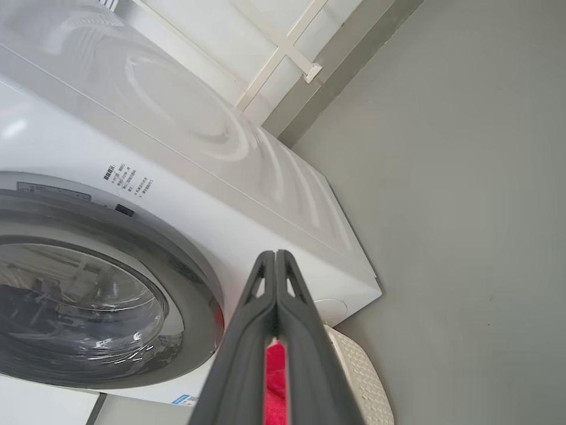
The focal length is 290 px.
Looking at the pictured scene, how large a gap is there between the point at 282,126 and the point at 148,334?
1013 millimetres

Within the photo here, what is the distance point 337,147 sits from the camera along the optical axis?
103.5cm

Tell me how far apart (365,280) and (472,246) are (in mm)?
192

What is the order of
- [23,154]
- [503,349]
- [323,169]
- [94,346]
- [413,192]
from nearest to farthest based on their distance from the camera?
[23,154] < [503,349] < [94,346] < [413,192] < [323,169]

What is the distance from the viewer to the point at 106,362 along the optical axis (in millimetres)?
517

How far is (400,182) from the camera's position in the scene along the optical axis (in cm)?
73.0

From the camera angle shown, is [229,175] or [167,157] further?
[229,175]

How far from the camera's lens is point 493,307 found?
44.2 cm

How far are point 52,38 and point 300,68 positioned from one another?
42.35 inches

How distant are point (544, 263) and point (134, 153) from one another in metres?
0.580

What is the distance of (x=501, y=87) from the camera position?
635 millimetres

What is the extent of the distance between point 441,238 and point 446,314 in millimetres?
150

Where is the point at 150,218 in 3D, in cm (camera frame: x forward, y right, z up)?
(37.7, -17.9, -0.9)

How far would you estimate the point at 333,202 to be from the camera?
0.857m

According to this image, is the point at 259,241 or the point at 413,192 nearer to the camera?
the point at 259,241

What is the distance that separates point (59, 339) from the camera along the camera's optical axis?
1.595 ft

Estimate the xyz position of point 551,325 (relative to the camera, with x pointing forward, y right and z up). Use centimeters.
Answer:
(37.8, 35.6, -14.9)

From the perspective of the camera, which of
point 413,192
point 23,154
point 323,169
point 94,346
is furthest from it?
point 323,169

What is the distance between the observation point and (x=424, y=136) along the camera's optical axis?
29.26 inches

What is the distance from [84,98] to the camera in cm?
34.2

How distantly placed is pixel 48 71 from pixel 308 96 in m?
1.012

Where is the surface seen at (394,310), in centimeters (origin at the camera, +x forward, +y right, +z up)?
(56.8, 21.8, -19.5)
